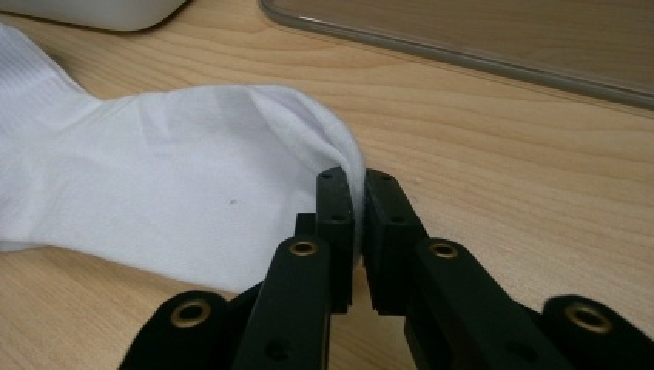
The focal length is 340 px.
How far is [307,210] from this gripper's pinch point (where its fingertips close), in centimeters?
2.1

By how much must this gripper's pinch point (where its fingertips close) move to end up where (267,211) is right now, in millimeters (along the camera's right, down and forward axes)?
(-32, 4, 19)

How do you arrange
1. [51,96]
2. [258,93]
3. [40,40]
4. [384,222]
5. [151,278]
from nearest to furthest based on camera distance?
[384,222] → [151,278] → [258,93] → [51,96] → [40,40]

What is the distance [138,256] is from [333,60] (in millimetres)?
138

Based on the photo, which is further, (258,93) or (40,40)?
(40,40)

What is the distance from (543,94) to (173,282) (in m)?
0.181

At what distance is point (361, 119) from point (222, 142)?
0.223 ft

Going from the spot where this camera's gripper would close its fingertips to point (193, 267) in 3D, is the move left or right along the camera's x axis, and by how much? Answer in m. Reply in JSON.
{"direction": "left", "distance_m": 0.056}

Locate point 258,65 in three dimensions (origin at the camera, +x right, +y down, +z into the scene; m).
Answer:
(-0.040, -0.070, 0.195)

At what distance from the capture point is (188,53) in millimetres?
210

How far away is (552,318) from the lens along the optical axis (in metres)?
0.056

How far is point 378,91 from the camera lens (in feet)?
0.569

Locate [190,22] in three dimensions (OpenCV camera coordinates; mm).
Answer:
(-93, -112, 229)

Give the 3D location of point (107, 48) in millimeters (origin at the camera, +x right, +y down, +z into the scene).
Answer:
(-148, -92, 225)

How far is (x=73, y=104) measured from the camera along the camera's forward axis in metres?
0.190

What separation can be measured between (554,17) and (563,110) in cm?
7.0

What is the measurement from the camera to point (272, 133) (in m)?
0.150

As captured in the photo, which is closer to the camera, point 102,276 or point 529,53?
point 102,276

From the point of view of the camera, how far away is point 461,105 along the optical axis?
0.162 meters

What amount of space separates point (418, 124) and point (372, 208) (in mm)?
87

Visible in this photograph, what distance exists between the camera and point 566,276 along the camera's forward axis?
0.384 ft

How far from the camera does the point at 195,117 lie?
0.548 feet

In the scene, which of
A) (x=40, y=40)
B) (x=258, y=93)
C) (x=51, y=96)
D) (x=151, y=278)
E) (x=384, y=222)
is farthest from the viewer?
(x=40, y=40)

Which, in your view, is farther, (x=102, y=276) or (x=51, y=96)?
(x=51, y=96)

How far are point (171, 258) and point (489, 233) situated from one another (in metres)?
0.120

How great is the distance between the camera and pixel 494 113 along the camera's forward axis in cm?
15.8

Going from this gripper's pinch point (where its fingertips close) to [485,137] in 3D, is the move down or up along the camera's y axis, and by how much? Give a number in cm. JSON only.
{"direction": "up", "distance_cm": 2.8}
